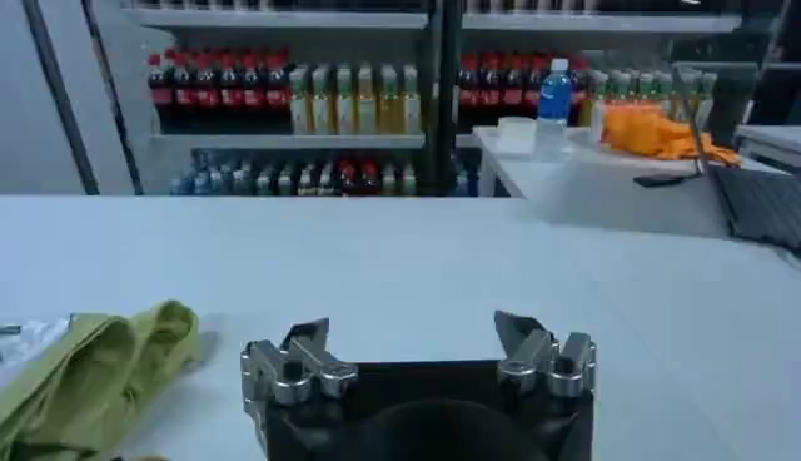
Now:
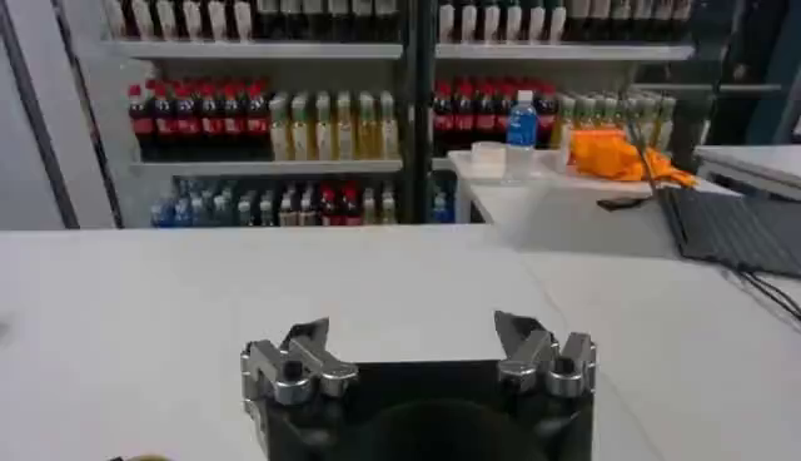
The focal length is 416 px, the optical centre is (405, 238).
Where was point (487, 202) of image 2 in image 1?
[516, 176]
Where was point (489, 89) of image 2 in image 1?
[518, 63]
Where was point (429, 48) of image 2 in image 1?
[456, 17]
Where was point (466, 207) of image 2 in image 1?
[490, 183]
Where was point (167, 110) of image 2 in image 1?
[186, 81]
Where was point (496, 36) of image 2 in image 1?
[527, 5]
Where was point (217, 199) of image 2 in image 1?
[236, 174]
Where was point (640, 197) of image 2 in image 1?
[681, 175]
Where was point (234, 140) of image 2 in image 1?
[254, 113]
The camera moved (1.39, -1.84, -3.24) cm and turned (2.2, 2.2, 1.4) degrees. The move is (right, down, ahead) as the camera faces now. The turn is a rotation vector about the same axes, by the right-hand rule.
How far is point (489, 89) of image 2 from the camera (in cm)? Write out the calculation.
Match in image 1: (518, 63)
Lens distortion: small
Without the rotation = (518, 63) rotated by (-2.2, -2.2, -1.4) degrees = (495, 81)
Parallax in y = 81 − 89 = -8 px, too small to triangulate
Estimated depth ≈ 141.0 cm
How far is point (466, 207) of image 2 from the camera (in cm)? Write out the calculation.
Match in image 1: (490, 183)
Lens distortion: small
Without the rotation = (490, 183) rotated by (-2.2, -2.2, -1.4) degrees = (472, 198)
Parallax in y = 198 − 207 = -9 px, too small to triangulate
Estimated depth ≈ 128.4 cm
